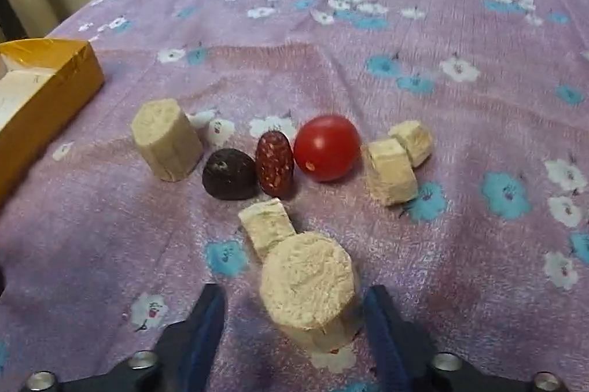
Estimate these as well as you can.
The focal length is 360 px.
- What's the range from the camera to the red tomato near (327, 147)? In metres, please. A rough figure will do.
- 0.15 m.
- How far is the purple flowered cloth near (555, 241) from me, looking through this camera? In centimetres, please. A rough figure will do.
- 13 cm.
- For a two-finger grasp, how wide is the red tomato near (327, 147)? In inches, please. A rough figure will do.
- 1 in.
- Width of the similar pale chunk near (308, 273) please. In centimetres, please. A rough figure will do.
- 3 cm.
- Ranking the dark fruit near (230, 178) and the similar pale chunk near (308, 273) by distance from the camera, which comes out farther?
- The dark fruit.
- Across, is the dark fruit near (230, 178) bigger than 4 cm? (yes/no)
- No.
